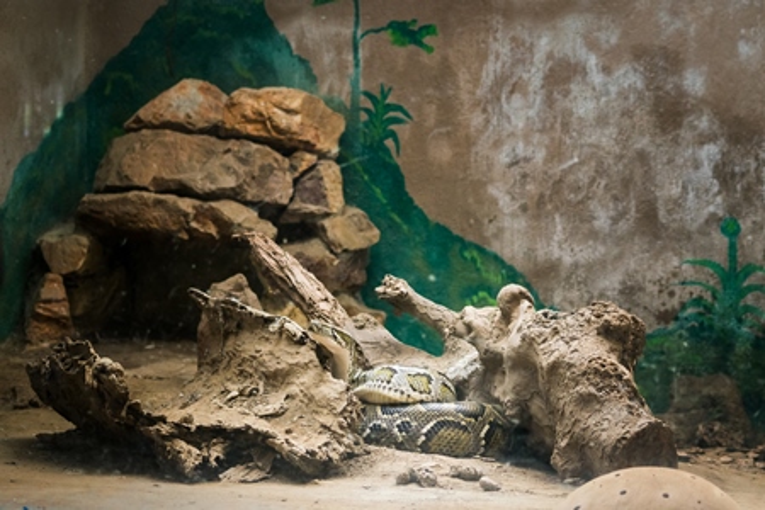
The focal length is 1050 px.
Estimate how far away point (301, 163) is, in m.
8.531
